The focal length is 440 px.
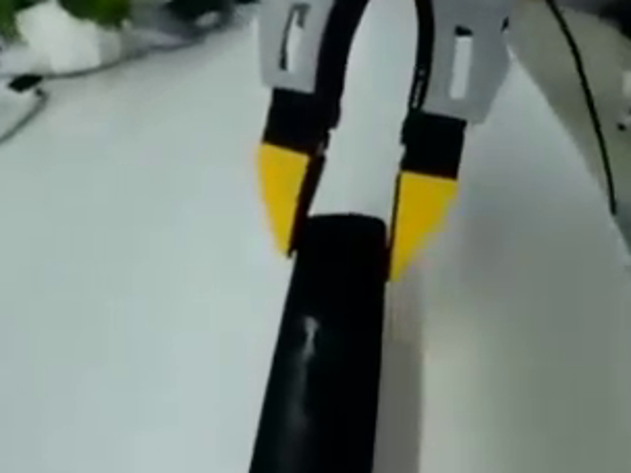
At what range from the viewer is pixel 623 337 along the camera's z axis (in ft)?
0.618

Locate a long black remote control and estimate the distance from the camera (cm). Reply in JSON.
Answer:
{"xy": [314, 391], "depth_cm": 12.5}

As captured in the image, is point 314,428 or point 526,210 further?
point 526,210

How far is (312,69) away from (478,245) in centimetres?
14.4

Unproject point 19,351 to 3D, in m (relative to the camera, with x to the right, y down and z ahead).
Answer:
(-0.171, 0.061, 0.207)

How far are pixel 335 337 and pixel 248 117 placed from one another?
270mm

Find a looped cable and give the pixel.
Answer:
(3, 110)

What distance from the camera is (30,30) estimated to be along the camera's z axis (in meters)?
0.453

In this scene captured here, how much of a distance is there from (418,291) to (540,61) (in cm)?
255.4

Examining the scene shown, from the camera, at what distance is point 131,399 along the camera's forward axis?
18.4 cm

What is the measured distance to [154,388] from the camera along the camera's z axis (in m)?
0.188

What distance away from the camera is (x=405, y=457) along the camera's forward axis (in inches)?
6.23

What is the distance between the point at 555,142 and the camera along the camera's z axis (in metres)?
0.320

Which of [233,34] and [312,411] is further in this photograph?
[233,34]

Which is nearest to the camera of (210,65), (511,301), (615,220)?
(511,301)

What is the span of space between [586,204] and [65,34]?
0.598m

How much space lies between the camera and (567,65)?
216.2cm

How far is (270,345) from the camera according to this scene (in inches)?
7.95

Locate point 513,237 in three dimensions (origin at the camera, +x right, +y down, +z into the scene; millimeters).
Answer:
(117, -2, 243)
